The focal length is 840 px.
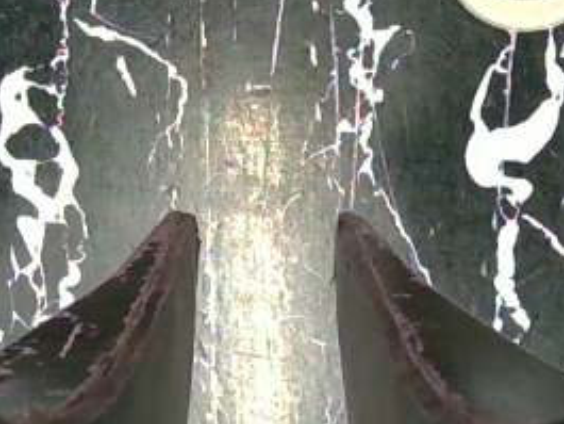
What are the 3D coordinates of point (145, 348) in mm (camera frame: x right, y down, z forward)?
(-14, 14, 90)

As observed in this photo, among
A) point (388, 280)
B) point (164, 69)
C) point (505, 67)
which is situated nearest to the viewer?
point (388, 280)

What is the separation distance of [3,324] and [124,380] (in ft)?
0.592

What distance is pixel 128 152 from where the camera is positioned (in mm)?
225

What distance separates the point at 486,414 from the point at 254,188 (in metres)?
0.152

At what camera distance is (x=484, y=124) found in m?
0.196

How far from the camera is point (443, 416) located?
63 millimetres

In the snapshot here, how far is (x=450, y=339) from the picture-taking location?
0.091m

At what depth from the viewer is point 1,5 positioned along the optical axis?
22.9 centimetres

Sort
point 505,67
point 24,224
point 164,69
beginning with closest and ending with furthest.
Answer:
point 505,67
point 164,69
point 24,224

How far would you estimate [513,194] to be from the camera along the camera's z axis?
19.7cm

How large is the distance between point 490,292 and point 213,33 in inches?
3.71

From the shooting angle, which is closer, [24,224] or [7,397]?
[7,397]

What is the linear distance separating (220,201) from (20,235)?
0.063 meters

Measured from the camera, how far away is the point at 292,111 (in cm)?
20.9

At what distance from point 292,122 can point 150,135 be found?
0.131 ft

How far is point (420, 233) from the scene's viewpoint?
20.5cm

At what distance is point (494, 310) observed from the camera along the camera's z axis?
0.203m

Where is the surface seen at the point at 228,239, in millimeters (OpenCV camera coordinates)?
(-14, 7, 221)

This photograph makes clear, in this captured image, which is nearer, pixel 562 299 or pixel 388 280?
pixel 388 280

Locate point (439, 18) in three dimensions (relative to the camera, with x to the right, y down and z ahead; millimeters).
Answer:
(37, -46, 195)

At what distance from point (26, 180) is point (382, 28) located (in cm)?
10.9

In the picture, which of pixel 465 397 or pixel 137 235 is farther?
pixel 137 235
